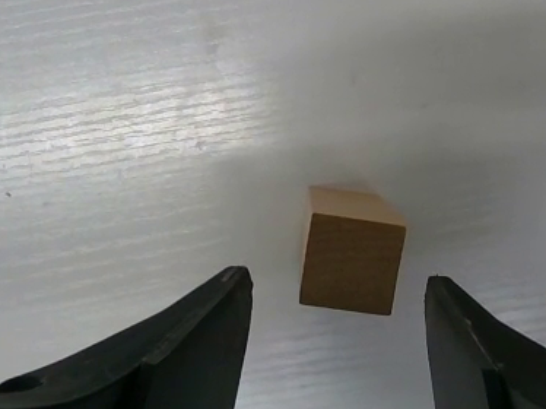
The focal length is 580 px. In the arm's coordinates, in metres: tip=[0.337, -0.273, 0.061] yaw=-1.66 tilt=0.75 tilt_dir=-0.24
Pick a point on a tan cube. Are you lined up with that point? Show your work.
Tan cube: at (355, 235)
Spot straight below the gripper: (333, 281)
Error right in the image ≈ 0.005 m
Error up in the image ≈ 0.012 m
Image right, in the arm's axes = (cos(yaw), sin(yaw)) = (cos(-1.66), sin(-1.66)) = (-0.089, -0.996)
Image up, in the arm's axes = (-sin(yaw), cos(yaw)) = (0.996, -0.089)
Move = error right × image right + error up × image up = 0.005 × (-0.089, -0.996) + 0.012 × (0.996, -0.089) = (0.012, -0.006) m
New position = tip + move = (0.337, -0.273) + (0.012, -0.006) = (0.349, -0.279) m
Length of the move = √(0.012² + (-0.006)²) = 0.013 m
Lined up (within 0.02 m)? 0.013 < 0.02, so yes
